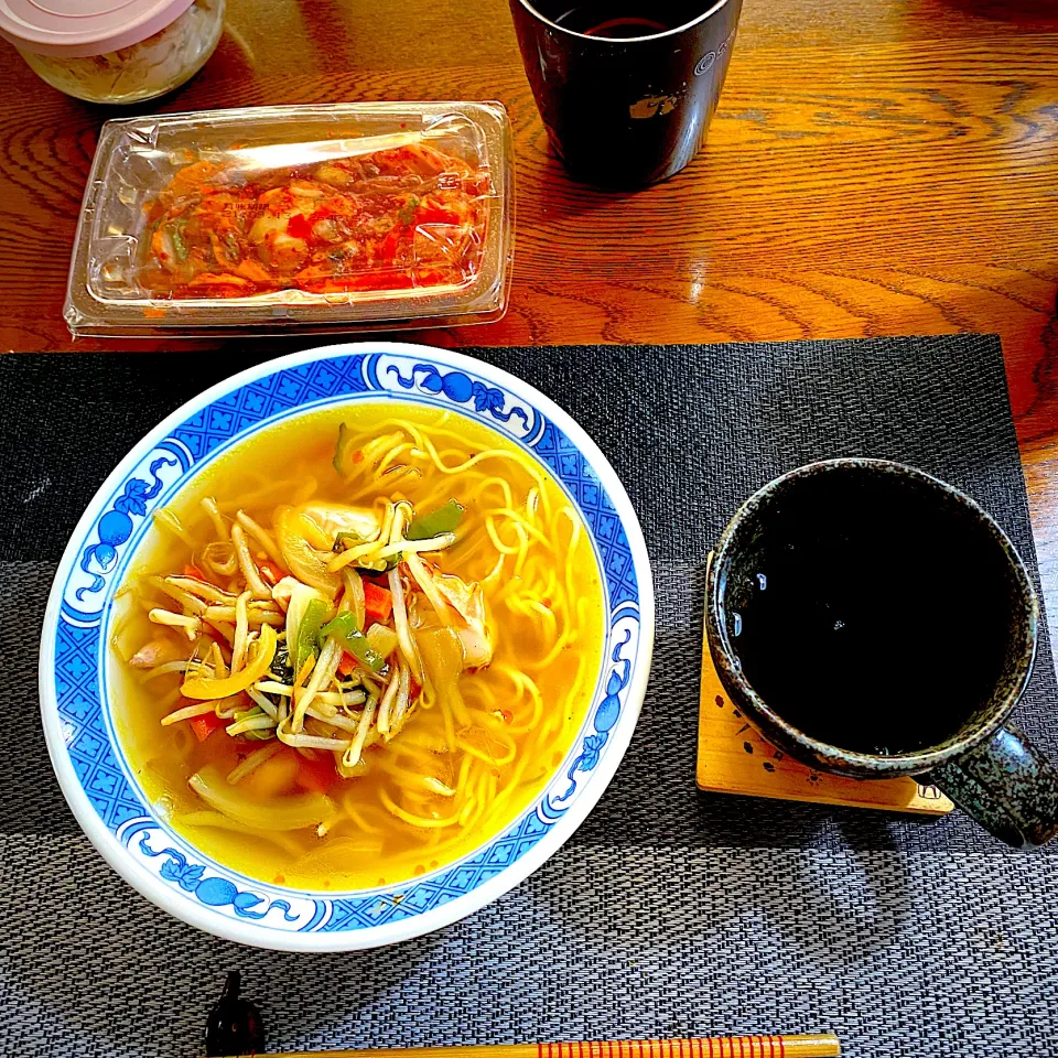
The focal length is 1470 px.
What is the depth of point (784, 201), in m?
0.595
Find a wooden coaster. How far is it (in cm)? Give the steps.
Position in the image: (781, 773)
Edges: (698, 729), (942, 814)
Size in pixels = √((942 − 698)² + (814 − 729)²) = 258 px
True size ≈ 8.6 cm
Distance = focal length × true size ÷ size in pixels = 1470 × 8.6 ÷ 258 = 49.0 cm
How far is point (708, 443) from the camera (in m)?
0.553
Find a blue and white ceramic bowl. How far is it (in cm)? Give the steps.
Position in the image: (128, 528)
Edges: (110, 863), (569, 418)
Size in pixels = √((569 − 110)² + (863 − 418)²) = 639 px
True size ≈ 20.5 cm
Distance = focal length × true size ÷ size in pixels = 1470 × 20.5 ÷ 639 = 47.2 cm
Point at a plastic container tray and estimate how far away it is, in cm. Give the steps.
Position in the image: (294, 222)
Edges: (76, 241), (513, 202)
Size in pixels = √((513 − 76)² + (241 − 202)²) = 439 px
True size ≈ 17.2 cm
Distance = focal length × true size ÷ size in pixels = 1470 × 17.2 ÷ 439 = 57.6 cm
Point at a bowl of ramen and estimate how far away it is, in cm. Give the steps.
Position in the image: (348, 647)
Edges: (106, 859), (586, 435)
Size in pixels = √((586 − 106)² + (859 − 435)²) = 640 px
True size ≈ 21.5 cm
Distance = focal length × true size ÷ size in pixels = 1470 × 21.5 ÷ 640 = 49.4 cm
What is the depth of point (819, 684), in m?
0.460
